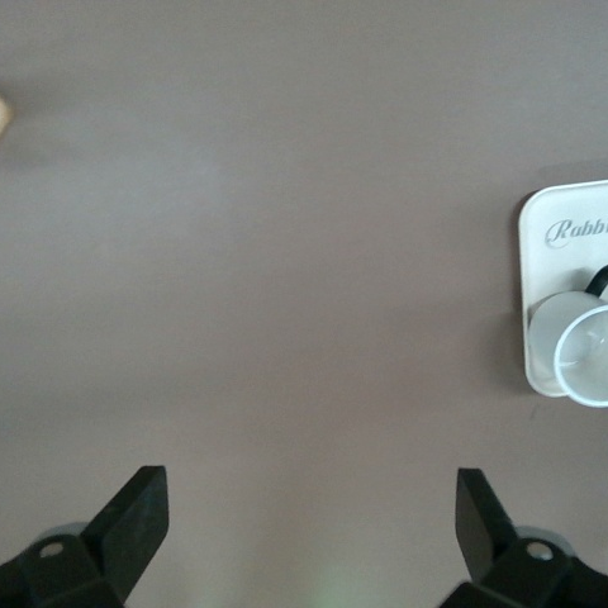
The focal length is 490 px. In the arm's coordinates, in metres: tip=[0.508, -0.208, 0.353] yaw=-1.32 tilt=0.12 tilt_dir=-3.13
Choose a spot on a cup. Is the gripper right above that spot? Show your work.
Cup: at (607, 355)
Going straight down, the gripper lands at: (341, 299)
Error right in the picture ≈ 0.275 m
Error up in the picture ≈ -0.061 m
Picture right, in the arm's axes = (cos(yaw), sin(yaw)) = (cos(-1.32), sin(-1.32)) = (0.248, -0.969)
Picture up, in the arm's axes = (-sin(yaw), cos(yaw)) = (0.969, 0.248)
Move = error right × picture right + error up × picture up = 0.275 × (0.248, -0.969) + (-0.061) × (0.969, 0.248) = (0.009, -0.282) m
New position = tip + move = (0.508, -0.208) + (0.009, -0.282) = (0.517, -0.490) m
Distance to move = √(0.009² + (-0.282)²) = 0.282 m
Lined up (within 0.02 m)? 0.282 ≥ 0.02, so no
